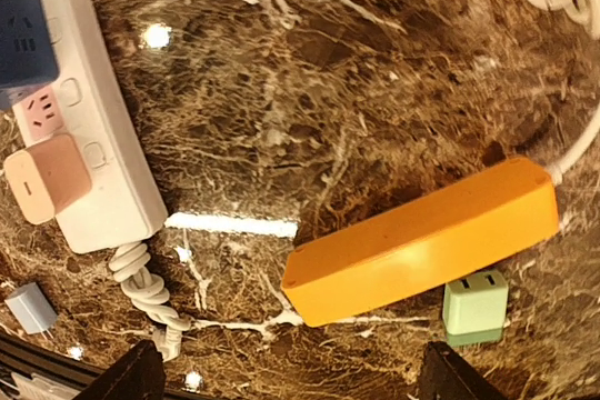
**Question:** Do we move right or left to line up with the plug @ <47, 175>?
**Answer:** Left, that's it.

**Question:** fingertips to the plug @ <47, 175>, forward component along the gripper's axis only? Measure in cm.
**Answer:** Roughly 9.9 cm ahead of the tips.

